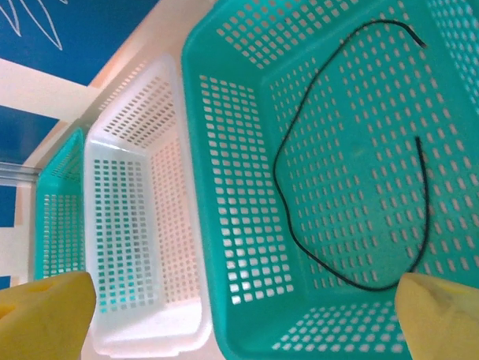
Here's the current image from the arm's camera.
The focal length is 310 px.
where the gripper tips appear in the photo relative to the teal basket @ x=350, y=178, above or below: below
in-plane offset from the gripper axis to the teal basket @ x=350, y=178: right: 10.6 cm / down: 6.8 cm
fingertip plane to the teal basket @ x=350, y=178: 21.0 cm
